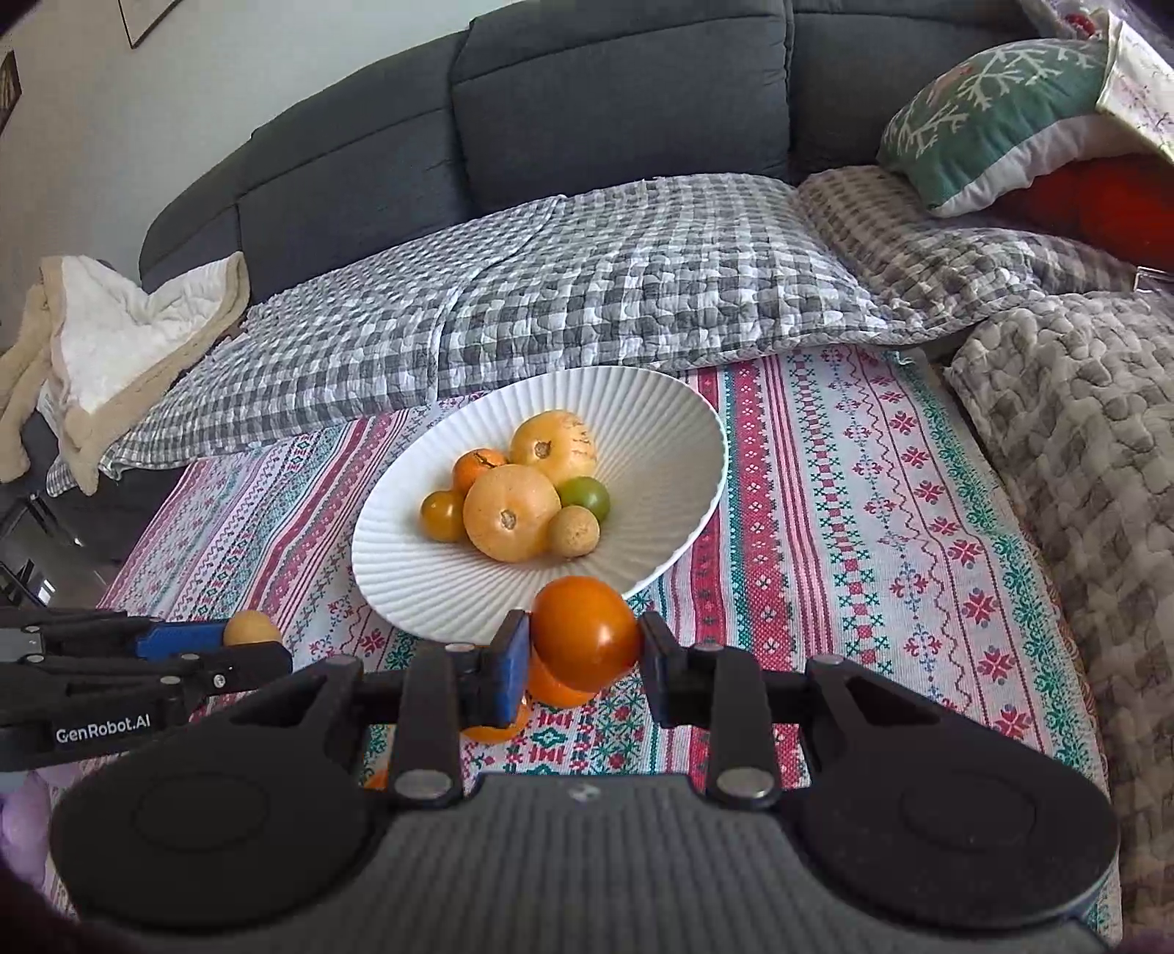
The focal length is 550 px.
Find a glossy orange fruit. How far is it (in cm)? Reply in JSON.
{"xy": [584, 639], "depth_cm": 13.1}
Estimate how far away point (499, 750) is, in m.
0.220
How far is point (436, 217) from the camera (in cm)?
87.9
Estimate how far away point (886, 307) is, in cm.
33.9
